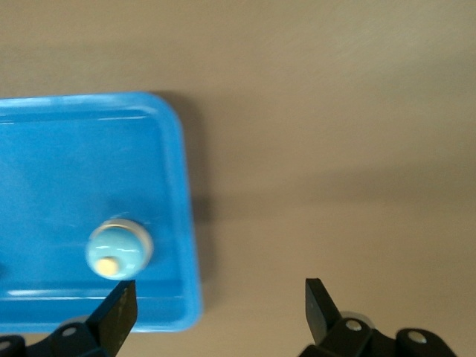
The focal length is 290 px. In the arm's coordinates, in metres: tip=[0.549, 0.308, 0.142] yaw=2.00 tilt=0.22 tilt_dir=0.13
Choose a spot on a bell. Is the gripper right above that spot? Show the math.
Bell: at (120, 251)
Going straight down, the gripper lands at: (237, 192)
Offset right in the image ~ -0.115 m
Offset up in the image ~ -0.051 m
Image right, in the arm's axes = (cos(yaw), sin(yaw)) = (cos(2.00), sin(2.00)) = (-0.416, 0.909)
Image up, in the arm's axes = (-sin(yaw), cos(yaw)) = (-0.909, -0.416)
Move = offset right * image right + offset up * image up = -0.115 * (-0.416, 0.909) + (-0.051) * (-0.909, -0.416) = (0.094, -0.083) m
Goal = tip + move = (0.549, 0.308) + (0.094, -0.083) = (0.643, 0.225) m
Length of the move = sqrt(0.094**2 + (-0.083)**2) = 0.125 m
Lined up (within 0.02 m)? 0.125 >= 0.02, so no
